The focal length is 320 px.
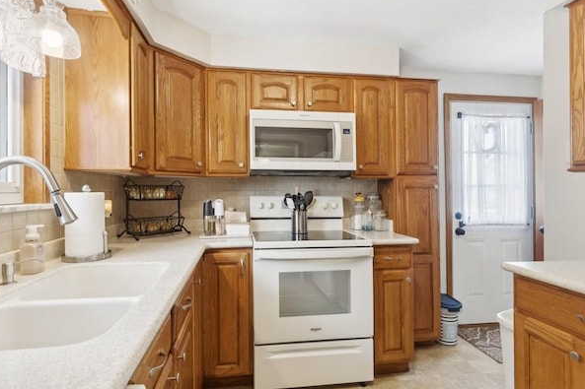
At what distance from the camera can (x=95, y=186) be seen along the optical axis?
6.45 feet

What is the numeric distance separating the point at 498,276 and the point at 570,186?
1582mm

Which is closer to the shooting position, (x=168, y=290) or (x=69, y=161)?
(x=168, y=290)

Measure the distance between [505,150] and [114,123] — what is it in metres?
3.32

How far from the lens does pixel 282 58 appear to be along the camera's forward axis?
93.5 inches

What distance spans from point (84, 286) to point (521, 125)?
3753 mm

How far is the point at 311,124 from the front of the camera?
2.33 metres

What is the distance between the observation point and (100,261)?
4.78ft

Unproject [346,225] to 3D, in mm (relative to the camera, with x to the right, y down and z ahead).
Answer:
(467, 264, 2752)

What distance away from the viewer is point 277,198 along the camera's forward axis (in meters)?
2.61

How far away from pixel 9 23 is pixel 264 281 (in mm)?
1648

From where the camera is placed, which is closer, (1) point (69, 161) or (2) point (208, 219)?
(1) point (69, 161)

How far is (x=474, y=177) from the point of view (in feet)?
10.0

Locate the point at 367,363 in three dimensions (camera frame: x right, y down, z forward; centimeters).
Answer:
(48, 109, 205)

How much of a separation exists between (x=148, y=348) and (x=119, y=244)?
4.54 feet

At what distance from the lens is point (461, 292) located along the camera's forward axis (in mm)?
3026

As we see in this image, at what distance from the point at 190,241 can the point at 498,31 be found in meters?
2.62

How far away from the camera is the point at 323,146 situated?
7.71ft

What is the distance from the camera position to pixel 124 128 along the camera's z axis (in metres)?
1.72

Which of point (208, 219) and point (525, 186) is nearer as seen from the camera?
point (208, 219)

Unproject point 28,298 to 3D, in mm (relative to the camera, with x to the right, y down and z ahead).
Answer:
(-891, 352, 1050)

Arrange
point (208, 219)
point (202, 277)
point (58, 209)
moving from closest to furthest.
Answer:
point (58, 209)
point (202, 277)
point (208, 219)

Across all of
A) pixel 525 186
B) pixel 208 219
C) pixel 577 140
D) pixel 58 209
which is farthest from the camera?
pixel 525 186
